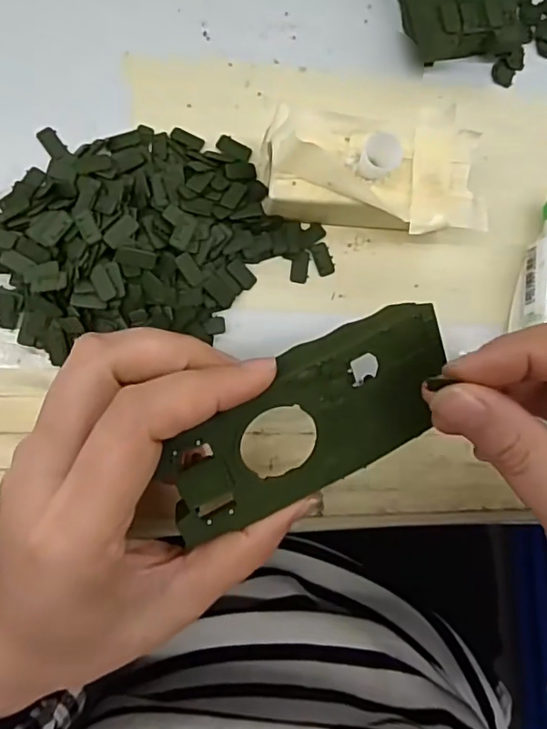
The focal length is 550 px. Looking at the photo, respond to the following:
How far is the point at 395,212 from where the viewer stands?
0.204 meters

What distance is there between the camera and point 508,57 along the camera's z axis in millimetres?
242

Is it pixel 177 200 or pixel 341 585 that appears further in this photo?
pixel 341 585

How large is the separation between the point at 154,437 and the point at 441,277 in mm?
151

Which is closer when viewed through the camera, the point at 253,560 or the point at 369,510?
the point at 253,560

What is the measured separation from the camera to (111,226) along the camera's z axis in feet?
0.684

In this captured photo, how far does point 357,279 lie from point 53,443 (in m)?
0.138

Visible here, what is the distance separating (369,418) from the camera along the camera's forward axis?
0.189 metres

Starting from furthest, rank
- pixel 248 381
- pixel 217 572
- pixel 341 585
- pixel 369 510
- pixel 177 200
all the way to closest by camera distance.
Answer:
pixel 341 585 > pixel 369 510 > pixel 177 200 > pixel 217 572 > pixel 248 381

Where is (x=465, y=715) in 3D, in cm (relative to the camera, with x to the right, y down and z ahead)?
(9.8, 17.7, 29.8)

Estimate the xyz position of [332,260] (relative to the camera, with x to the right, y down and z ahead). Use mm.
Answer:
(26, -46, 236)

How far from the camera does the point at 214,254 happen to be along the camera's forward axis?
0.222m

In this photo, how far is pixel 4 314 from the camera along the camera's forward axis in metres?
0.220

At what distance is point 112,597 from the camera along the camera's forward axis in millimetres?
167

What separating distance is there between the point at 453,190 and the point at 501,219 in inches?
1.92

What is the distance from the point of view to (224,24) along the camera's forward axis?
0.231 meters

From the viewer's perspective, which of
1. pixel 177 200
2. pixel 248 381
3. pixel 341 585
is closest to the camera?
pixel 248 381

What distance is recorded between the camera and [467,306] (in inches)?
9.48

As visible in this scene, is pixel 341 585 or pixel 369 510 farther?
pixel 341 585

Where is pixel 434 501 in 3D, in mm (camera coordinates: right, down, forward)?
(69, 58, 240)

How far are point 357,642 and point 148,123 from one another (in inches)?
11.22

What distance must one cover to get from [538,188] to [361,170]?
0.320 ft

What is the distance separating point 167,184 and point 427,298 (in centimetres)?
12.1
